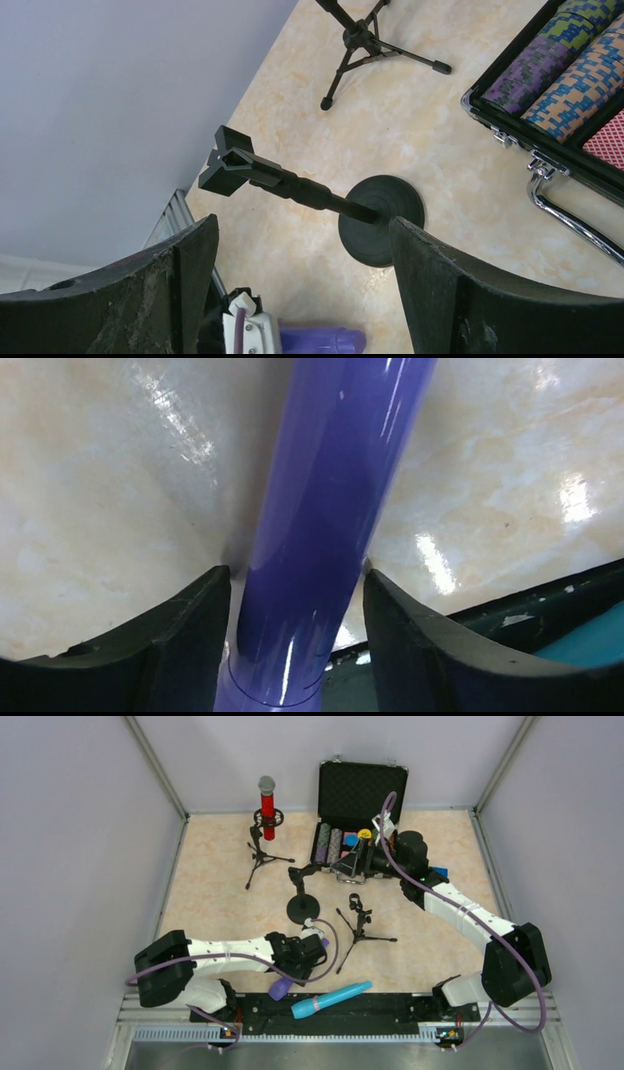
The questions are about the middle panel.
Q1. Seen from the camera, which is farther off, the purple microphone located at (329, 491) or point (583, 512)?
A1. point (583, 512)

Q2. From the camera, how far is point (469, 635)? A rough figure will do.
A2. about 89 mm

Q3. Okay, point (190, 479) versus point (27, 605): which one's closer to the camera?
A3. point (190, 479)

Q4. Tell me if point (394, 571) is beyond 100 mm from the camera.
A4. yes

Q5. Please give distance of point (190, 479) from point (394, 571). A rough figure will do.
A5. about 82 mm

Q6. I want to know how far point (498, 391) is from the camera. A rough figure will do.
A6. about 112 mm

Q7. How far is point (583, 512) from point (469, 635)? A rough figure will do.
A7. about 77 mm

